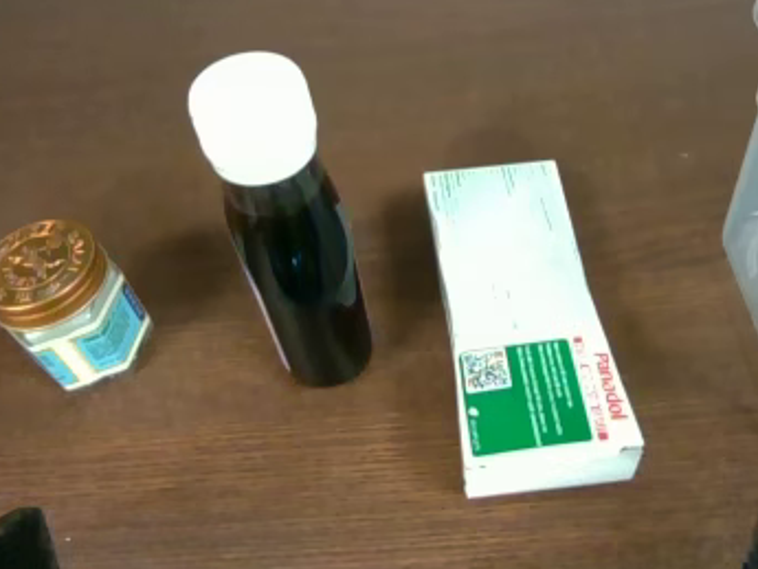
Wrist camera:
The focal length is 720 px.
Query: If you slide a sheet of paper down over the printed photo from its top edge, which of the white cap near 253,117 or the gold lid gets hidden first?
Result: The white cap.
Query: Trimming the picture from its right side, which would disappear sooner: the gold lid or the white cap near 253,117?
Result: The white cap.
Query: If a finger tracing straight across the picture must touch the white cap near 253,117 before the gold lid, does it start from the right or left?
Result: Right.
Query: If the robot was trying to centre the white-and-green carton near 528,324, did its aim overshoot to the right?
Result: No.
